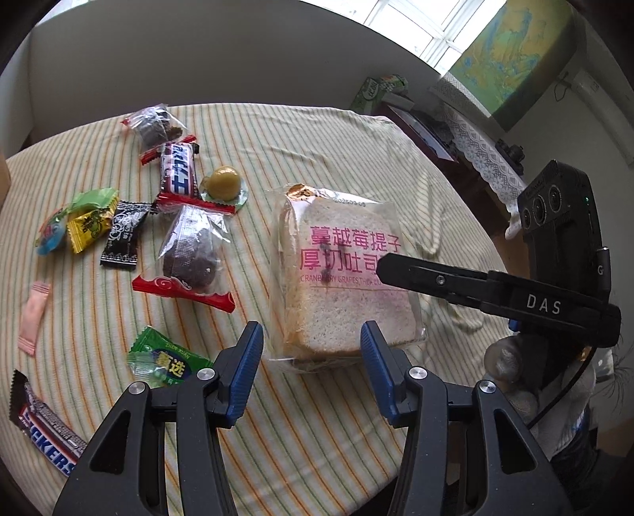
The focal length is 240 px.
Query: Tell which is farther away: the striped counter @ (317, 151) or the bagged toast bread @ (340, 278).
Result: the striped counter
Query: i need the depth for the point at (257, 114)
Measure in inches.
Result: 10.0 inches
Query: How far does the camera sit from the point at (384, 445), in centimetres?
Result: 12.3 centimetres
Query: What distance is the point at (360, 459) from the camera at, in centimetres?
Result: 11.4 centimetres
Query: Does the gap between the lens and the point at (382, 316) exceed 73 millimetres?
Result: yes
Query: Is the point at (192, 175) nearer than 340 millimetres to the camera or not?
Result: yes
